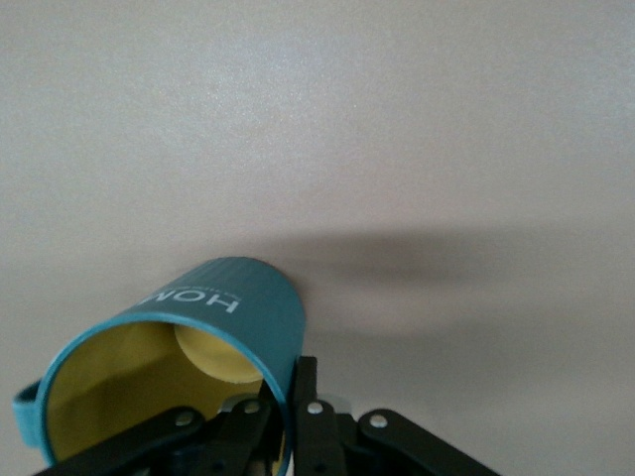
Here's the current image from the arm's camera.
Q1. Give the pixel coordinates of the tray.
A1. No tray in this image.

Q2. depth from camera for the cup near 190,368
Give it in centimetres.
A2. 20.4

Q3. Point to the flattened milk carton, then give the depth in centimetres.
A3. Flattened milk carton not found.

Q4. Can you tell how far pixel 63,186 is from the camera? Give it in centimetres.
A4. 20.4

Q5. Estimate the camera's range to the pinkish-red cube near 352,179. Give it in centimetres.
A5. No pinkish-red cube in this image.

